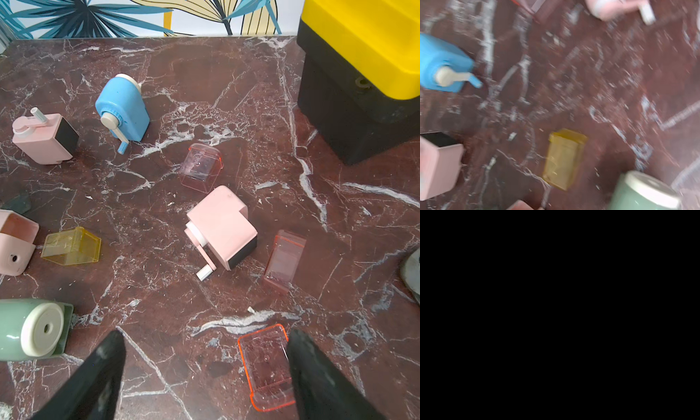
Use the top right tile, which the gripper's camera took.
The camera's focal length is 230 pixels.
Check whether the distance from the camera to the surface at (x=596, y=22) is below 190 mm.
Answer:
No
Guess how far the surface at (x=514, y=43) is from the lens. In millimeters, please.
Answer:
341 mm
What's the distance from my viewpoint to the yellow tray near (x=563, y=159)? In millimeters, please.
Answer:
268 mm
